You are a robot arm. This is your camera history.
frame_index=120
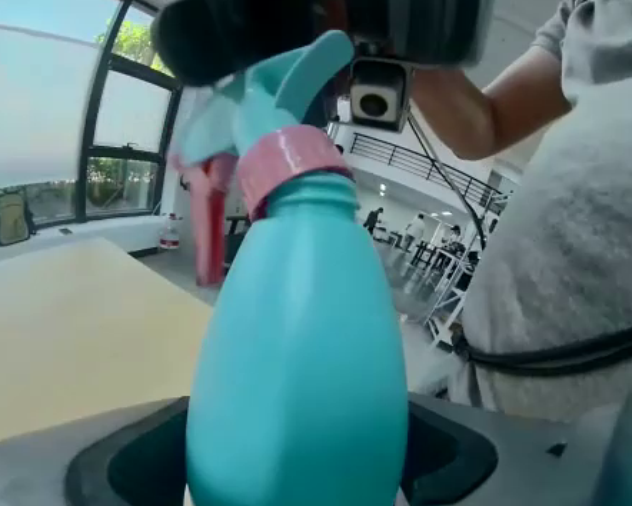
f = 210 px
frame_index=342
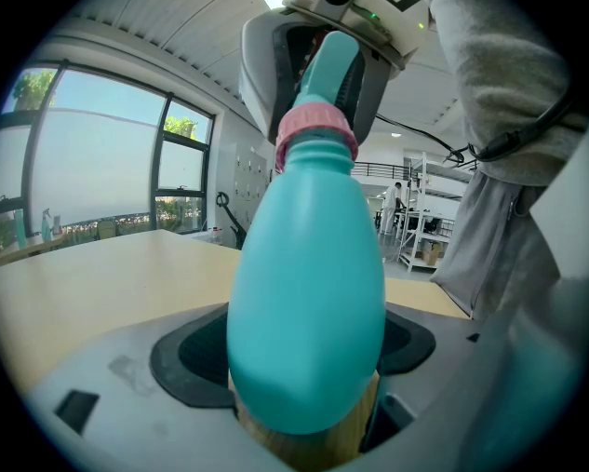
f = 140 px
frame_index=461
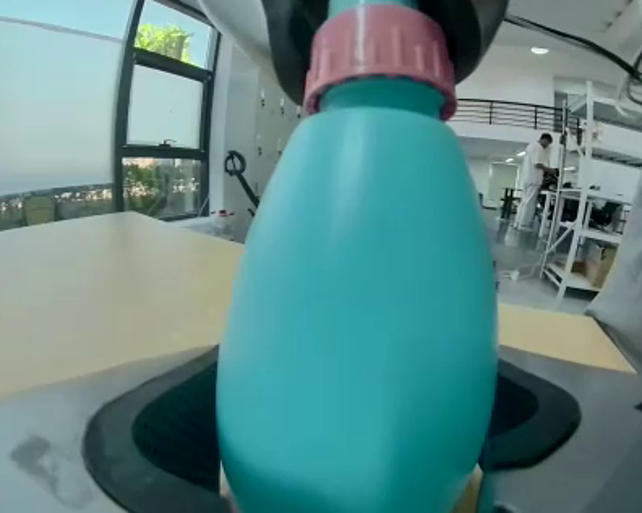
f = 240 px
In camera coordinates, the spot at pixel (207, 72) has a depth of 2.12 m.
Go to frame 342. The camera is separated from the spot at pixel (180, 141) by 1.67 m.
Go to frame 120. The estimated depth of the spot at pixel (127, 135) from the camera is 1.67 m.
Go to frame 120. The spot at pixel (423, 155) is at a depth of 7.89 m.
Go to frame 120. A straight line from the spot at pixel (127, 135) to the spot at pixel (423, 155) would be 9.00 m long.
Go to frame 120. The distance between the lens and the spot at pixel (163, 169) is 2.24 m.
